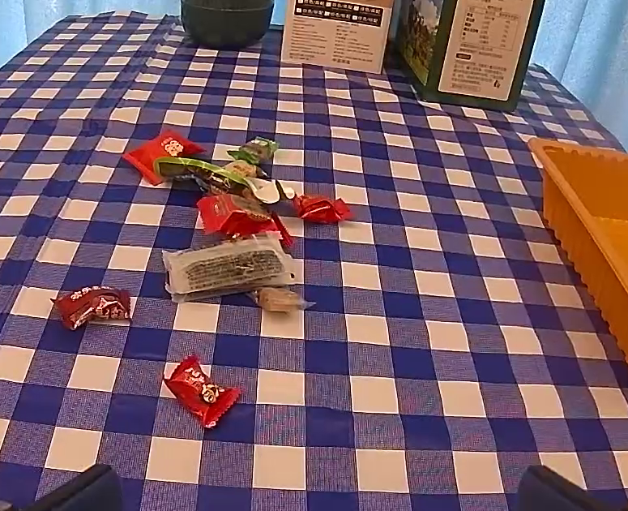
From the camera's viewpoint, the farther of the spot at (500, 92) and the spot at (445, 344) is the spot at (500, 92).
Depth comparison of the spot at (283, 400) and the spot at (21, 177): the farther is the spot at (21, 177).
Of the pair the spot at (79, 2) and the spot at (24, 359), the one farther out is the spot at (79, 2).
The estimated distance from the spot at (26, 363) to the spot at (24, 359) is 3 mm.
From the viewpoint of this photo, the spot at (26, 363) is 338 mm away.
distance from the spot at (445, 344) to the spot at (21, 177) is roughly 385 mm
